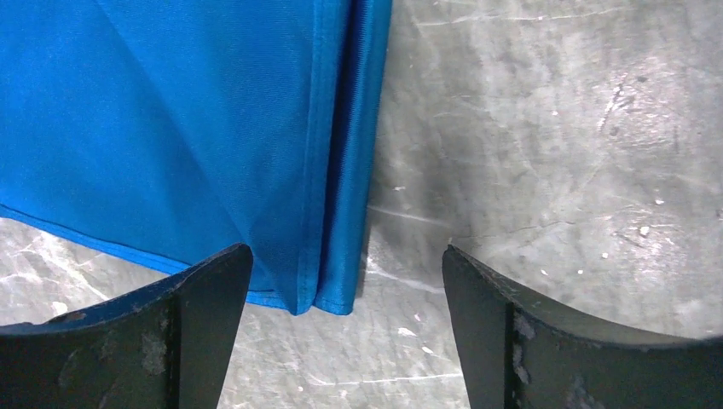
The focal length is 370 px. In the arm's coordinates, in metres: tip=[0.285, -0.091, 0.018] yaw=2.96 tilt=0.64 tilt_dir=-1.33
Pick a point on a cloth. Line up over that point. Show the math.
Cloth: pixel (189, 106)
Where the gripper would land: (345, 249)
Error right in the image ≈ -0.068 m
Error up in the image ≈ 0.055 m
Image right, in the arm's axes = (cos(yaw), sin(yaw)) = (cos(2.96), sin(2.96)) = (-0.984, 0.181)
Image up, in the arm's axes = (-sin(yaw), cos(yaw)) = (-0.181, -0.984)
Move = error right × image right + error up × image up = -0.068 × (-0.984, 0.181) + 0.055 × (-0.181, -0.984) = (0.057, -0.066) m
Target = tip + move = (0.285, -0.091) + (0.057, -0.066) = (0.342, -0.157) m
Distance to move = √(0.057² + (-0.066)²) = 0.087 m
Already lined up (within 0.02 m)? 0.087 ≥ 0.02, so no
